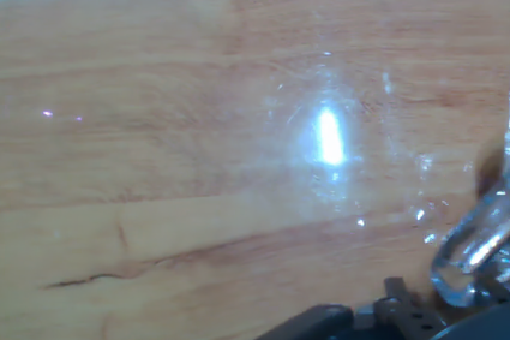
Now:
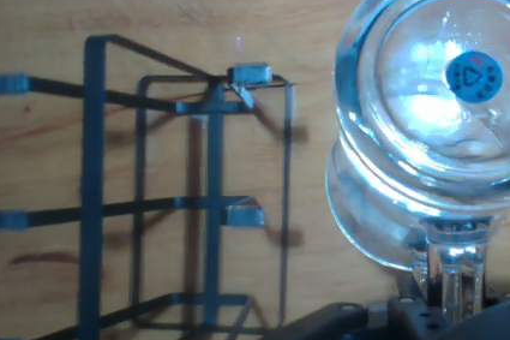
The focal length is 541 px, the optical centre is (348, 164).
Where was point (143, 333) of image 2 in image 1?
out of view
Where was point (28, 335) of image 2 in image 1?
out of view
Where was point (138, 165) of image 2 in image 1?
out of view
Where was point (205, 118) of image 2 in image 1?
out of view
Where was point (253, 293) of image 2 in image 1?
out of view
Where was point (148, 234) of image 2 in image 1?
out of view
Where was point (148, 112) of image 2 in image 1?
out of view
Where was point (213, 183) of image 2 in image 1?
out of view
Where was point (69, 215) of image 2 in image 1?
out of view
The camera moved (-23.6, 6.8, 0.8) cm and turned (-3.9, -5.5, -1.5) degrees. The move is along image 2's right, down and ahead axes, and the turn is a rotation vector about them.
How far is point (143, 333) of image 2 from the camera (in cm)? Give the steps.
In image 1: out of view, so can't triangulate
Depth ~ 44.6 cm
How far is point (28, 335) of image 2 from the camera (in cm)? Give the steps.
In image 1: out of view, so can't triangulate
Depth ~ 46.1 cm
